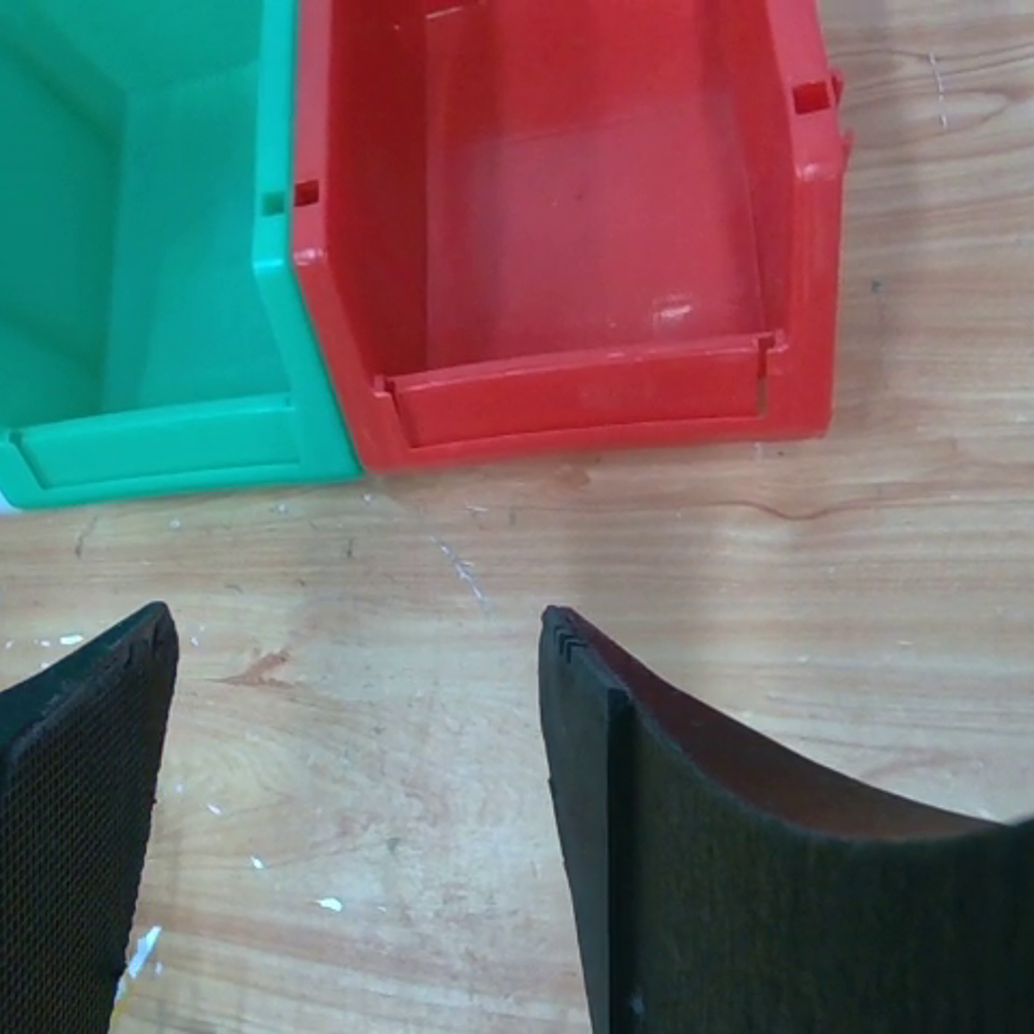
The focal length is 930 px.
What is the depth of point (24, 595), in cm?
32.6
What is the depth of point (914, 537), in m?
0.234
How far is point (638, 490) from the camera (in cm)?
26.1
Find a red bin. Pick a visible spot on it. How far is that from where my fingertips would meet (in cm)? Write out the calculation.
Where the fingertips would meet: pixel (359, 633), depth ≈ 14.9 cm
Red bin: pixel (574, 156), depth ≈ 28.8 cm
Ahead = object depth − fingertip depth = 28.8 − 14.9 = 13.9 cm
Right of the fingertips ≈ 6.1 cm
Down from the fingertips ≈ -13.0 cm
Straight-line distance = √(ahead² + right² + down²) = √(13.9² + 6.1² + (-13.0)²) = 20.0 cm
